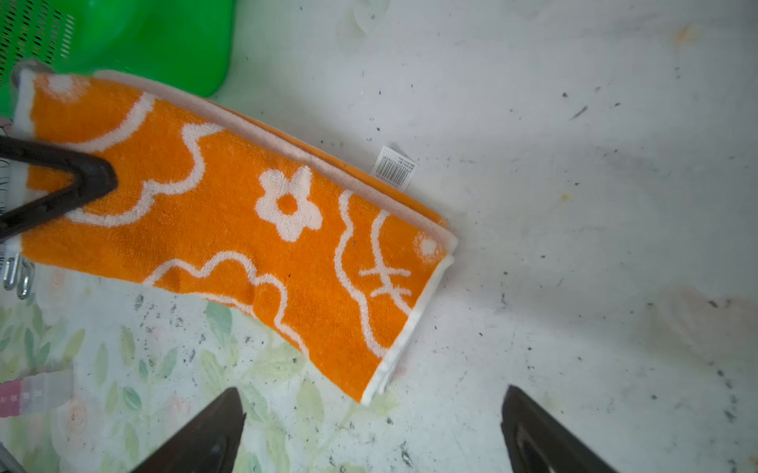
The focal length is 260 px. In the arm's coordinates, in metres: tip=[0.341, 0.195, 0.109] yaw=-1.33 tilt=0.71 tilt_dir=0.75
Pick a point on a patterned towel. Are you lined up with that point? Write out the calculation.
Patterned towel: pixel (238, 219)
Spot straight below the gripper: (422, 346)
Offset right in the picture: about -0.104 m
Offset up in the picture: about 0.078 m
Picture right, in the arm's axes = (cos(yaw), sin(yaw)) = (cos(-1.33), sin(-1.33)) = (0.238, -0.971)
Picture up, in the arm's axes = (-sin(yaw), cos(yaw)) = (0.971, 0.238)
Move = offset right * picture right + offset up * picture up = -0.104 * (0.238, -0.971) + 0.078 * (0.971, 0.238) = (0.051, 0.120) m
Goal = tip + move = (0.341, 0.195) + (0.051, 0.120) = (0.392, 0.315) m
Distance to move = sqrt(0.051^2 + 0.120^2) = 0.130 m
Lined up (within 0.02 m)? 0.130 >= 0.02, so no
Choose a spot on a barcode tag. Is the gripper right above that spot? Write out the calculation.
Barcode tag: pixel (393, 171)
Spot straight below the gripper: (422, 346)
Offset right in the picture: about -0.019 m
Offset up in the picture: about 0.120 m
Picture right, in the arm's axes = (cos(yaw), sin(yaw)) = (cos(-1.33), sin(-1.33)) = (0.238, -0.971)
Picture up, in the arm's axes = (-sin(yaw), cos(yaw)) = (0.971, 0.238)
Move = offset right * picture right + offset up * picture up = -0.019 * (0.238, -0.971) + 0.120 * (0.971, 0.238) = (0.112, 0.047) m
Goal = tip + move = (0.341, 0.195) + (0.112, 0.047) = (0.453, 0.242) m
Distance to move = sqrt(0.112^2 + 0.047^2) = 0.121 m
Lined up (within 0.02 m)? 0.121 >= 0.02, so no
